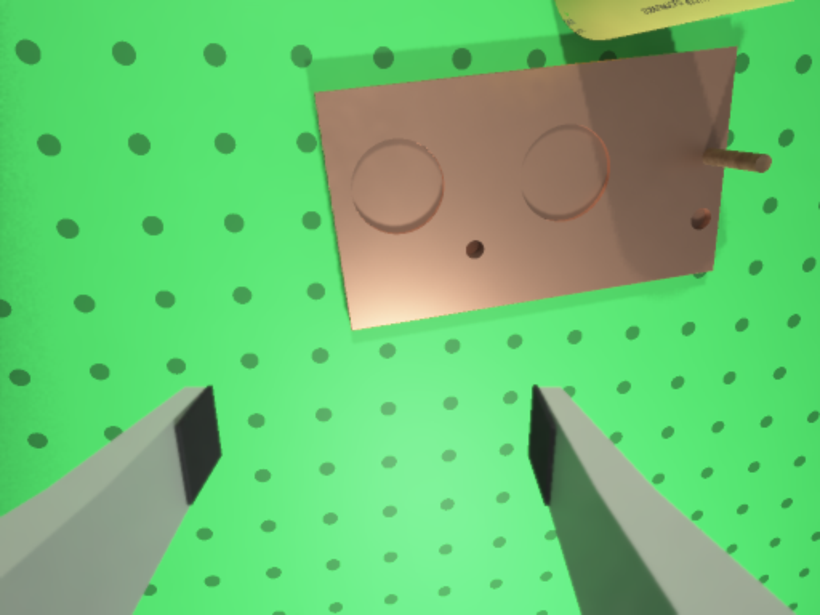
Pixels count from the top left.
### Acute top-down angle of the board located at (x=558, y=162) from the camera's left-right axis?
6 degrees.

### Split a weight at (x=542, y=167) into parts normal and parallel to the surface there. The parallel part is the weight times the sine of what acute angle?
0 degrees.

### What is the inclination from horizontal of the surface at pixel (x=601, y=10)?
90 degrees.

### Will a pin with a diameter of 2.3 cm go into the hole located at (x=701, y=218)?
No.

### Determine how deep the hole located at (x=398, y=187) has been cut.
0.4 cm.

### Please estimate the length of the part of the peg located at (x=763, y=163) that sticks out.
3.8 cm.

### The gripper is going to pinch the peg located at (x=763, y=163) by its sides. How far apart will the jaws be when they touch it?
0.9 cm.

